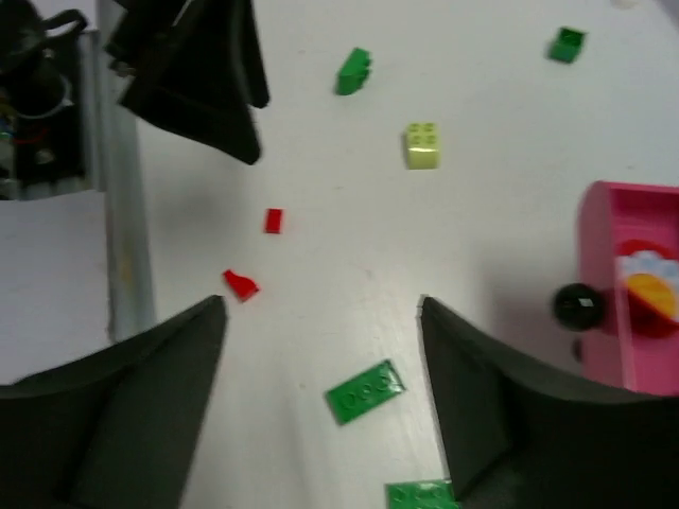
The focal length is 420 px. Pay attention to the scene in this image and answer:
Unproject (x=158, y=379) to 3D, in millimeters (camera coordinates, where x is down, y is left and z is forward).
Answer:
(28, 42, 97)

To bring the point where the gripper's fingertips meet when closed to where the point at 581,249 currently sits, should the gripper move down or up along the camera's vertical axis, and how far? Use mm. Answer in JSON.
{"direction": "up", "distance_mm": 24}

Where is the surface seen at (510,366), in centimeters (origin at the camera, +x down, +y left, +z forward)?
(2.2, -3.6, 8.6)

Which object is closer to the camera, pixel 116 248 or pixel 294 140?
pixel 116 248

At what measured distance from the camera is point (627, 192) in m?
0.273

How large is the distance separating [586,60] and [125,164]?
568 millimetres

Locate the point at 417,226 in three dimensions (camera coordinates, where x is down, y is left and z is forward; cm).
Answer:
(-3.6, -8.0, 43.1)

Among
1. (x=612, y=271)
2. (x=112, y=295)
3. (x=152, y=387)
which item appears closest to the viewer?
(x=152, y=387)

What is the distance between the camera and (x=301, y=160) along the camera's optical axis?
18.03 inches

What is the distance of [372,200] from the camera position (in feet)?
1.447

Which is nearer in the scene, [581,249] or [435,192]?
[581,249]

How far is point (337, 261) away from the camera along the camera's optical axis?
1.364 ft

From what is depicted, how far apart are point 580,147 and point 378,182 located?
0.781 ft

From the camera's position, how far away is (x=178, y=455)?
109 millimetres

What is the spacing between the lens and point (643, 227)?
289 millimetres

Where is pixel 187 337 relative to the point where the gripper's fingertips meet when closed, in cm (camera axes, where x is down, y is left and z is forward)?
(0.5, 3.6, -3.5)

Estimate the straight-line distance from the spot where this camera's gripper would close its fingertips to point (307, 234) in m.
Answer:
0.281

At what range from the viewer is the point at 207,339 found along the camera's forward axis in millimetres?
131

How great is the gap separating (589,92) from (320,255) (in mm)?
385

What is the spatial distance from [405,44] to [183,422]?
0.535 m

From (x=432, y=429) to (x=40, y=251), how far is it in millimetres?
413

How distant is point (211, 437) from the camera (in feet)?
1.167

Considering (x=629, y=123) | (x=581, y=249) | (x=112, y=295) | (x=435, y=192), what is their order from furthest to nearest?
(x=629, y=123) > (x=435, y=192) > (x=112, y=295) > (x=581, y=249)

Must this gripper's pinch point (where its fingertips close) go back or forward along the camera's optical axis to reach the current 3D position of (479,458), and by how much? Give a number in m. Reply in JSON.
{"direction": "back", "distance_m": 0.060}

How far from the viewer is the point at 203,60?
0.716 feet

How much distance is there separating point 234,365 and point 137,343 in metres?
0.292

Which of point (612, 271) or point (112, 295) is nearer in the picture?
point (612, 271)
